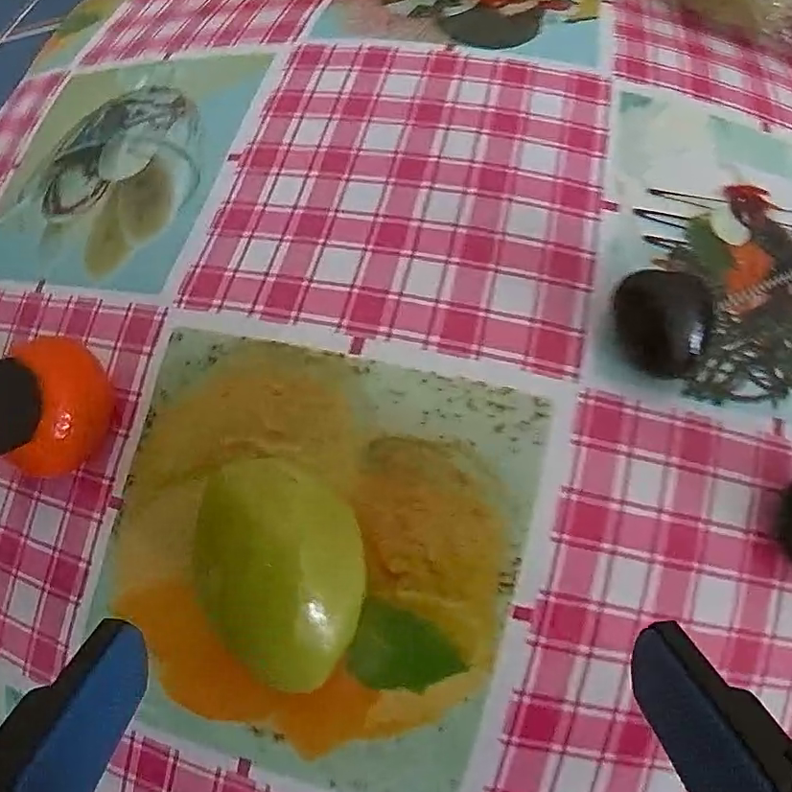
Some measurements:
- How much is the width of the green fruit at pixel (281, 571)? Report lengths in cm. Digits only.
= 3.8
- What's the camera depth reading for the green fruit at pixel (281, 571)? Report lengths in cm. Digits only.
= 11.9
